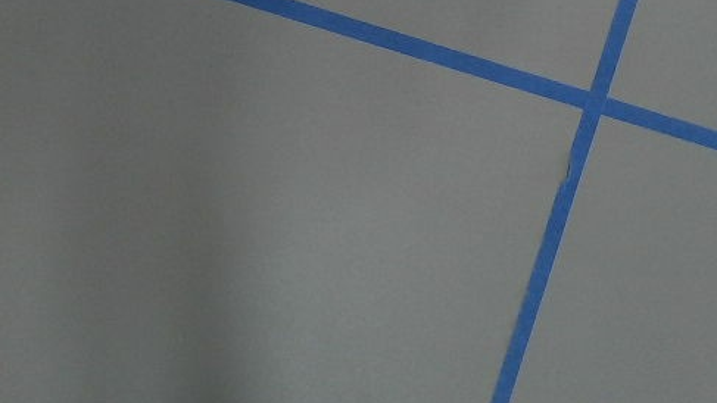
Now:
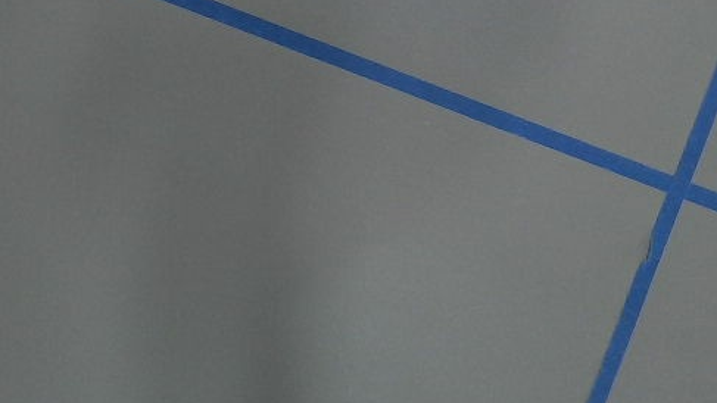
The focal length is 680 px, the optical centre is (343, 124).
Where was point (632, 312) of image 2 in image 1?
[554, 234]
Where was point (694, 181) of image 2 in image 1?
[610, 95]
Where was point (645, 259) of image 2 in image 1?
[565, 179]
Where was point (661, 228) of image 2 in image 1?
[579, 146]
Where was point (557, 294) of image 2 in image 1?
[477, 222]
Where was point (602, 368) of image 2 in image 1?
[528, 292]
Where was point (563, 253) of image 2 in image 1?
[481, 180]
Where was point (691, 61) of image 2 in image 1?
out of view
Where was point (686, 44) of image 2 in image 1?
out of view
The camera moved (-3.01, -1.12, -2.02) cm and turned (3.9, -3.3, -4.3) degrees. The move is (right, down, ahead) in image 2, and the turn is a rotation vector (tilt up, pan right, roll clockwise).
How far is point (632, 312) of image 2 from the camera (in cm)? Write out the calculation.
In image 1: (554, 234)
Lens distortion: small
Without the rotation = (554, 234) rotated by (-3.9, 3.3, 4.3) degrees = (590, 302)
Shift in x = 590 - 632 = -42 px
Pixels from centre = 590 - 343 = 247 px
Depth = (focal length * move right - pixels from centre * move ahead) / shift = (680 * (-3.01) - 247 * (-2.02)) / (-42) = (-2046.8 - (-498.94)) / (-42) = -1547.86 / (-42) = 36.9 cm
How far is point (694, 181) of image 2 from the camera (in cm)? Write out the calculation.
In image 1: (610, 95)
Lens distortion: small
Without the rotation = (610, 95) rotated by (-3.9, 3.3, 4.3) degrees = (656, 163)
Shift in x = 656 - 694 = -38 px
Pixels from centre = 656 - 343 = 313 px
Depth = (focal length * move right - pixels from centre * move ahead) / shift = (680 * (-3.01) - 313 * (-2.02)) / (-38) = (-2046.8 - (-632.26)) / (-38) = -1414.54 / (-38) = 37.2 cm
